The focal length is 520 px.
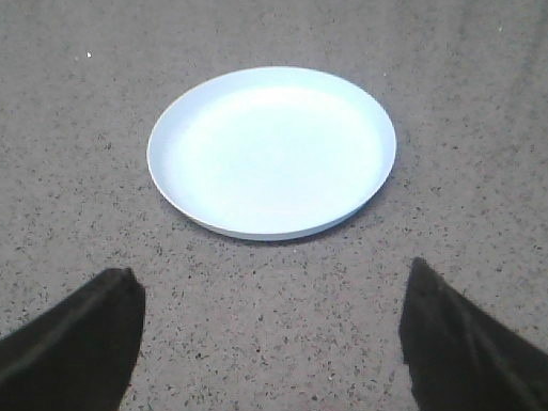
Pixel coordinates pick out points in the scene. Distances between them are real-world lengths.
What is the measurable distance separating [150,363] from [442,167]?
243mm

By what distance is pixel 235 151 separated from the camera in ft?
1.343

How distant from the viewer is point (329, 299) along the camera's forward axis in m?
0.318

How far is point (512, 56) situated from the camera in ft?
1.558

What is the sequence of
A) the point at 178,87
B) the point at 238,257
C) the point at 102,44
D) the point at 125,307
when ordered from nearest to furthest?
the point at 125,307, the point at 238,257, the point at 178,87, the point at 102,44

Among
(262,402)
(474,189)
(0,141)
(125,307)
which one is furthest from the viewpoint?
(0,141)

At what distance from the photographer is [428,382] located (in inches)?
4.02

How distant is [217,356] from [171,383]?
2.8cm

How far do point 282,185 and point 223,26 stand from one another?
0.792ft

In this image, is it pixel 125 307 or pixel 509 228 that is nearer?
pixel 125 307

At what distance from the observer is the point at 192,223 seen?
36.4cm

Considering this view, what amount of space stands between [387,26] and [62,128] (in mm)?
324

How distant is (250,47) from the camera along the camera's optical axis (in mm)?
511

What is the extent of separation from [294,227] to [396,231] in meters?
0.068

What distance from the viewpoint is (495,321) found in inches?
3.50

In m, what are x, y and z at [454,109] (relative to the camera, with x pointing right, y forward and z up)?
(0.148, 0.430, 0.079)

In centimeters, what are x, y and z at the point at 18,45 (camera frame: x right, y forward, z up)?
(-26.2, 53.7, 16.5)

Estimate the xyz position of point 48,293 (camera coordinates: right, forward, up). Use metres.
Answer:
(-0.141, 0.332, -0.055)

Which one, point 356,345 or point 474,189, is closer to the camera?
point 356,345

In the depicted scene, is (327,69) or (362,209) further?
(327,69)

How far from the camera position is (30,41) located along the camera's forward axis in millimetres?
541

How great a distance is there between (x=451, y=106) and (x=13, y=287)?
0.352 meters

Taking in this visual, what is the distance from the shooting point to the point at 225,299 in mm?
321
